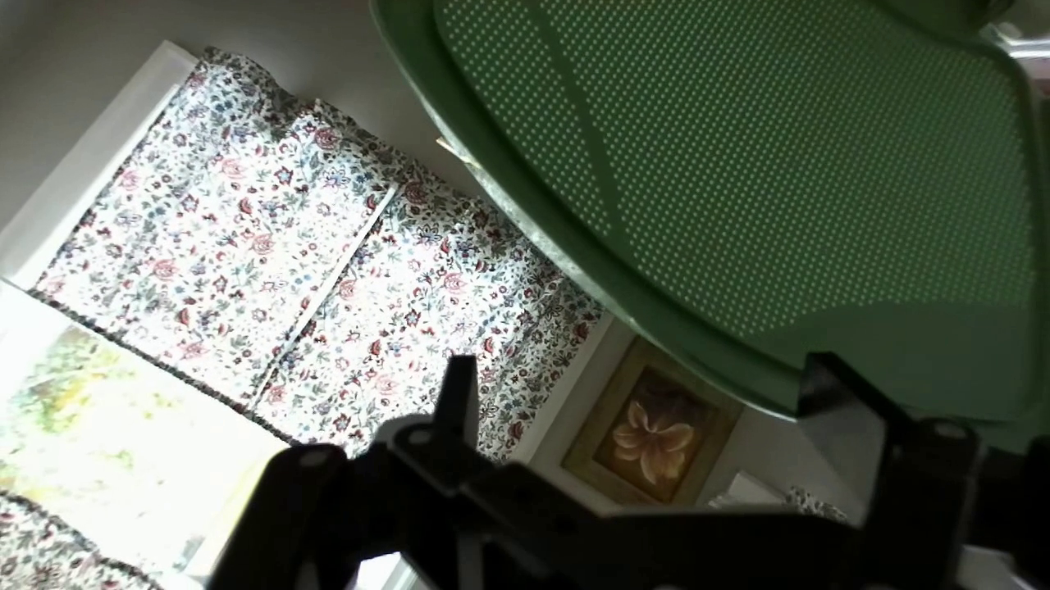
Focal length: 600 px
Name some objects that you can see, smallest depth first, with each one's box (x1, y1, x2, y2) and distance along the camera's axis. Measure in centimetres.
- floral window curtain: [0, 490, 160, 590], 125.7 cm
- floral window curtain: [34, 48, 600, 458], 140.8 cm
- framed flower picture: [562, 338, 742, 505], 141.3 cm

